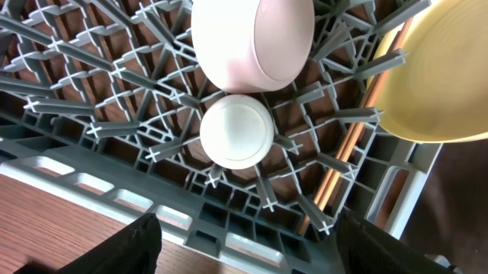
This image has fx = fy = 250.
**Give the distance from the end effector fingertips to the white bowl located at column 255, row 38.
A. 23.9 cm
B. 13.6 cm
C. 7.8 cm
D. 4.4 cm**
B

**How far away along the pointing direction is the cream cup located at column 237, row 131 from the gripper fingertips?
A. 6.2 cm
B. 3.7 cm
C. 2.2 cm
D. 10.4 cm**
D

**Relative to the gripper, how far over to the left or right is the cream cup located at column 237, row 131?**
0.6 cm to the left.

